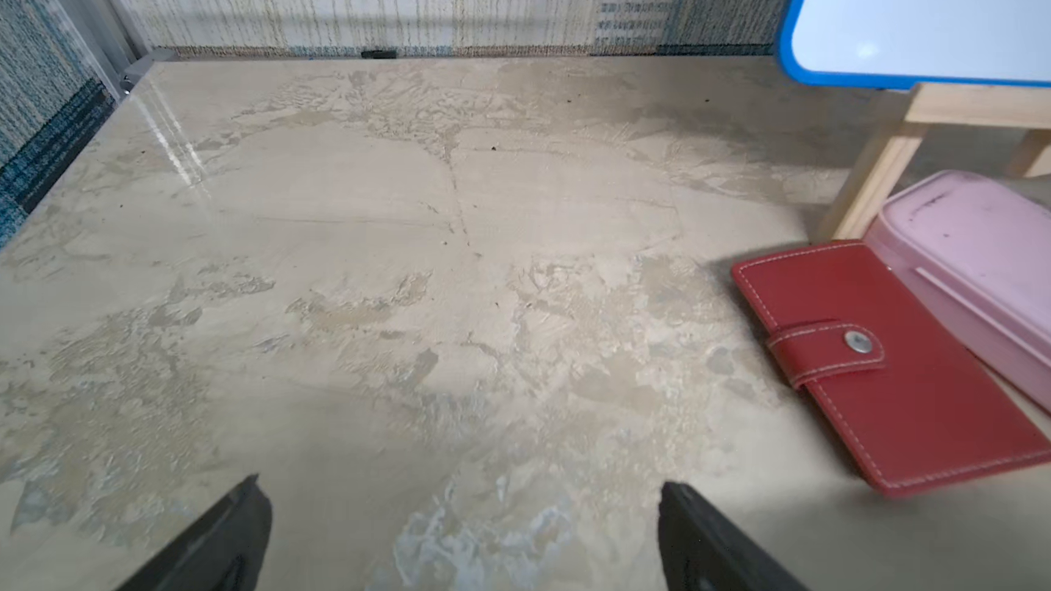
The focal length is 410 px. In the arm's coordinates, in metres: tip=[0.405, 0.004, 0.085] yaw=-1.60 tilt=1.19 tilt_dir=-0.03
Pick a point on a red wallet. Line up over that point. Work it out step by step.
Red wallet: pixel (931, 427)
Where the gripper would land: (470, 558)
Offset right in the image: about 0.181 m
Offset up in the image: about 0.037 m
Image right, in the arm's axes = (cos(yaw), sin(yaw)) = (cos(-1.60), sin(-1.60)) = (-0.029, -1.000)
Image up, in the arm's axes = (-sin(yaw), cos(yaw)) = (1.000, -0.029)
Move = offset right * image right + offset up * image up = 0.181 * (-0.029, -1.000) + 0.037 * (1.000, -0.029) = (0.032, -0.182) m
Target = tip + move = (0.405, 0.004) + (0.032, -0.182) = (0.437, -0.178) m
Length of the move = sqrt(0.032^2 + (-0.182)^2) = 0.185 m
Lined up before moving (within 0.02 m)? 0.185 >= 0.02, so no
